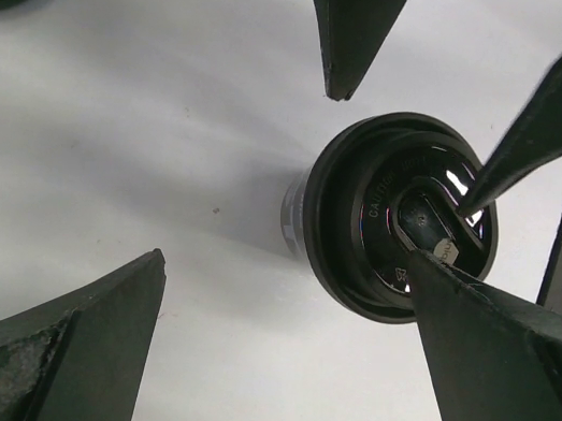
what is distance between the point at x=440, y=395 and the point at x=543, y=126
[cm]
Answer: 7.8 cm
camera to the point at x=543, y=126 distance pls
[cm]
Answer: 10.0 cm
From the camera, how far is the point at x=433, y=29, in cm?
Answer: 29.3 cm
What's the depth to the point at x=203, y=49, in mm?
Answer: 253 mm
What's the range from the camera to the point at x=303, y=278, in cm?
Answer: 26.5 cm
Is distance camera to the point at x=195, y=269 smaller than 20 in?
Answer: Yes
